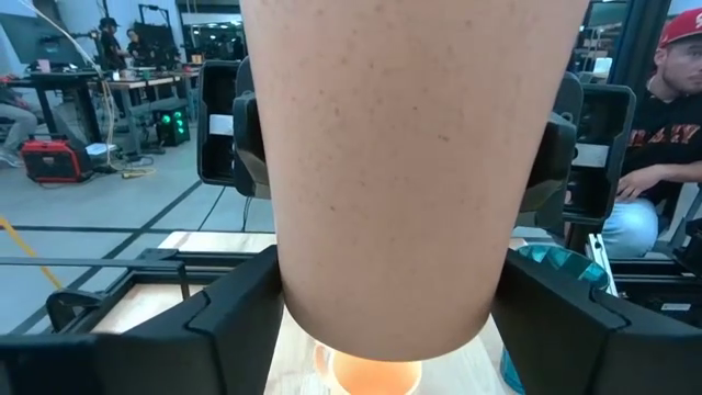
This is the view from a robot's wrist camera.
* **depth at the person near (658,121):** 1.234 metres
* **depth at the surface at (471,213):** 0.065 metres
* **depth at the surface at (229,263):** 0.616 metres
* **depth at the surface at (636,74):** 0.448 metres
